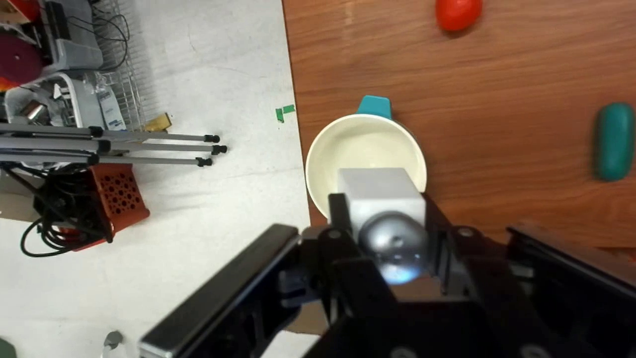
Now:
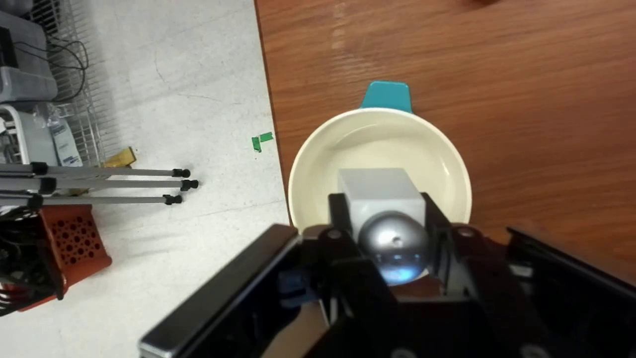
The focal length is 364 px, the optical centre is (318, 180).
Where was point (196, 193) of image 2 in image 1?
[225, 157]
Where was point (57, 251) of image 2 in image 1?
[106, 202]
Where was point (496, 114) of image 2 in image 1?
[455, 118]
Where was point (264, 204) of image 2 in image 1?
[285, 170]
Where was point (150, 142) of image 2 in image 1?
[184, 109]
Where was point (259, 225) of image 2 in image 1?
[279, 189]
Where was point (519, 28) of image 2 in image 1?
[475, 56]
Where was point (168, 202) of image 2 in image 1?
[200, 164]
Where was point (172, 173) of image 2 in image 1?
[203, 138]
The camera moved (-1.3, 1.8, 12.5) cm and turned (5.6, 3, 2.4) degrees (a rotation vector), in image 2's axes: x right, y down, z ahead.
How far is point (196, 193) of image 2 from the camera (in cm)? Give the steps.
Match in image 1: (225, 157)
Lens distortion: small
With the camera's turn undone = (225, 157) rotated by (-5.6, -3, -2.4) degrees = (204, 197)
Disparity in x = 204 - 196 = 8 px, too small to triangulate
Depth by eye ≈ 120.9 cm
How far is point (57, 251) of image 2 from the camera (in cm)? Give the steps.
Match in image 1: (106, 202)
Lens distortion: small
With the camera's turn undone = (106, 202) rotated by (-5.6, -3, -2.4) degrees = (79, 249)
Disparity in x = 79 - 57 = 22 px
Pixels from centre = 79 - 318 = -239 px
Depth = (focal length · move right - pixels from centre · move ahead) / disparity = (364 · (-1.3) - (-239) · 12.5) / 22 = (-473.2 - (-2987.5)) / 22 = 2514.3 / 22 = 114.3 cm
